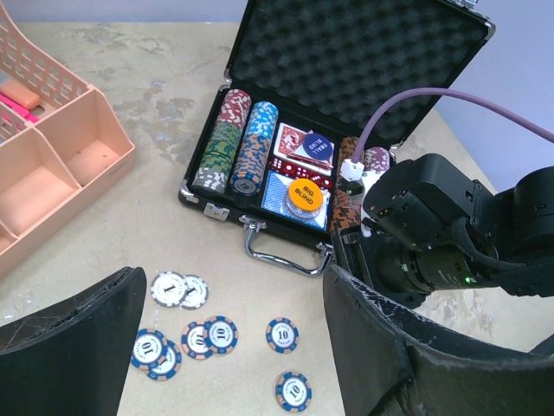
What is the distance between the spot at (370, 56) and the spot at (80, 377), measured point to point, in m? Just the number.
0.527
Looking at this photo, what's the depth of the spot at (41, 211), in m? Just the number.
0.370
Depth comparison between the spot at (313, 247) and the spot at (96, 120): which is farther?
spot at (313, 247)
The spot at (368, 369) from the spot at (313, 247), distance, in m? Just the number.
0.408
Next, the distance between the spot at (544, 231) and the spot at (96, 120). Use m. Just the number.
0.447
